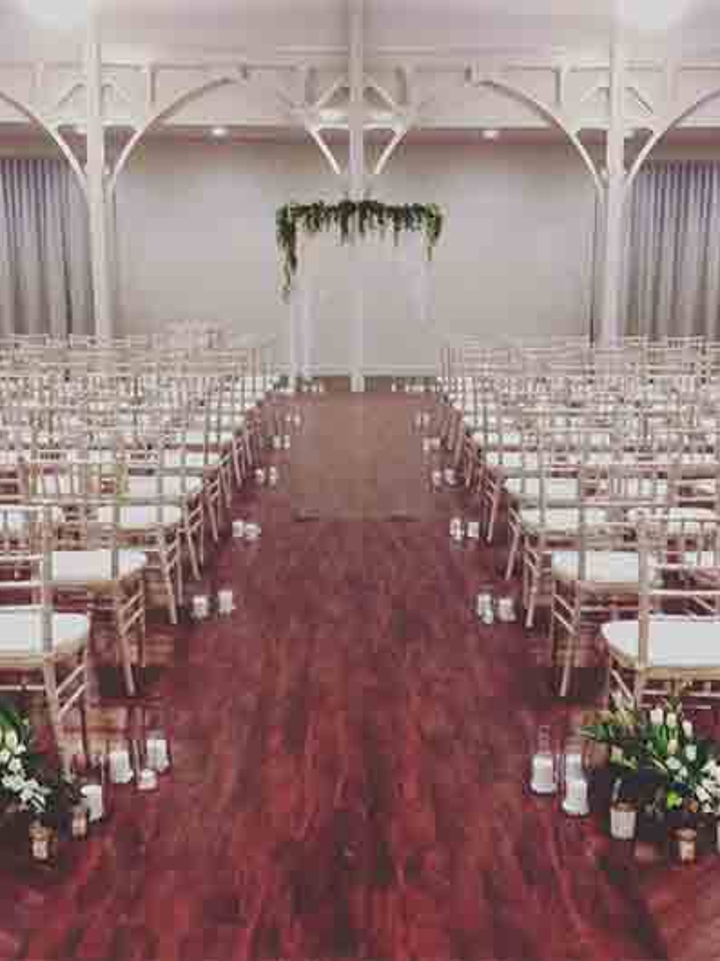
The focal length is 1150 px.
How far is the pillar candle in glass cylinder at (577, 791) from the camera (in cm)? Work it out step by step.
Endpoints: (577, 771), (574, 816)
Actual span ≈ 15.0 cm
Span in pixels = √((577 − 574)² + (816 − 771)²) = 45 px
Distance = focal length × actual span ÷ span in pixels = 1150 × 15.0 ÷ 45 = 383.3 cm
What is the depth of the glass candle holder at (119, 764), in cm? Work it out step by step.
Endpoints: (117, 739), (122, 784)
Actual span ≈ 16.1 cm
Span in pixels = √((122 − 117)² + (784 − 739)²) = 45 px
Distance = focal length × actual span ÷ span in pixels = 1150 × 16.1 ÷ 45 = 411.4 cm
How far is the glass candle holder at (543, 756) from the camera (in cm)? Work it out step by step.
Endpoints: (543, 725), (542, 795)
Actual span ≈ 24.4 cm
Span in pixels = √((543 − 542)² + (795 − 725)²) = 70 px
Distance = focal length × actual span ÷ span in pixels = 1150 × 24.4 ÷ 70 = 400.9 cm
